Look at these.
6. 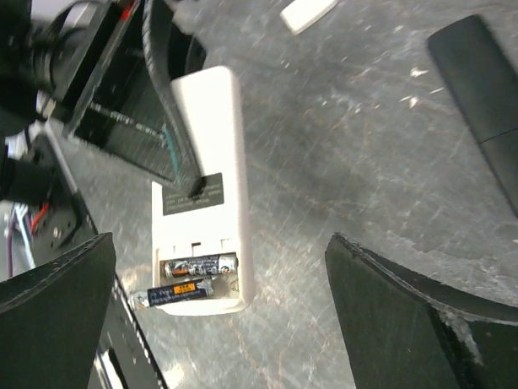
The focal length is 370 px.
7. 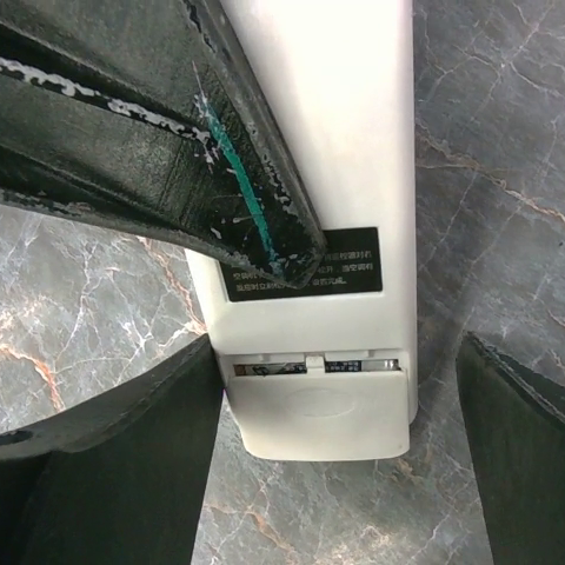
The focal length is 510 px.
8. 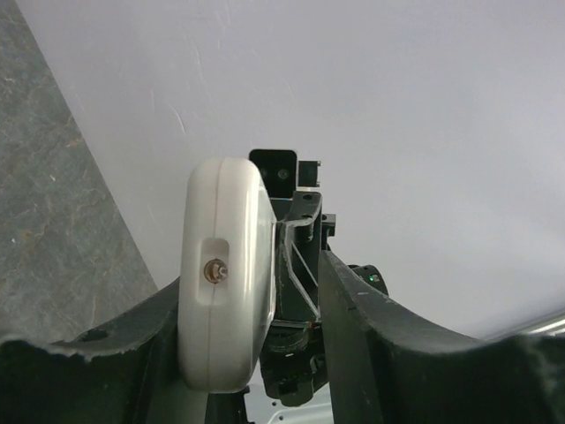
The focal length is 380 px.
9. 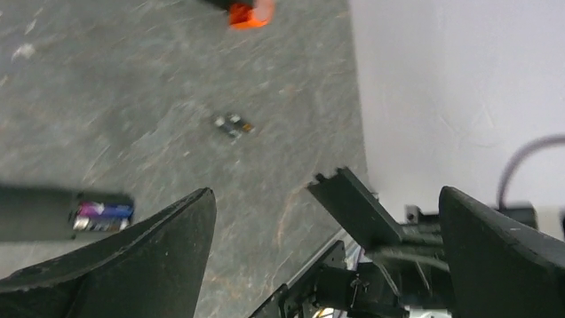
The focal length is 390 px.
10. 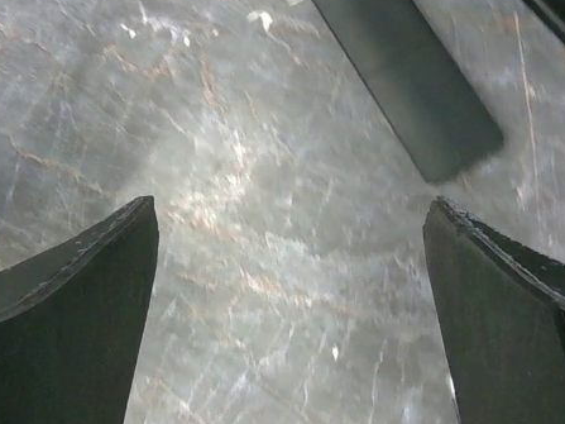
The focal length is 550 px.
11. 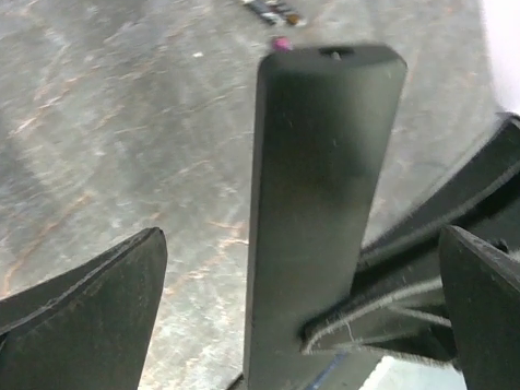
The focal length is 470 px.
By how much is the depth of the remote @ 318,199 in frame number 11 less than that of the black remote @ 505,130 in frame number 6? 10.5 centimetres
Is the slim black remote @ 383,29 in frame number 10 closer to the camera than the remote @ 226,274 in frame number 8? no
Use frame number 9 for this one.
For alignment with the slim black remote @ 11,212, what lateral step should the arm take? left by 21.5 centimetres
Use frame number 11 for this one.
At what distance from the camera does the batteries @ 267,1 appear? roughly 34.5 centimetres
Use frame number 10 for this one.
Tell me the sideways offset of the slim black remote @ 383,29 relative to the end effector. right by 4.1 centimetres
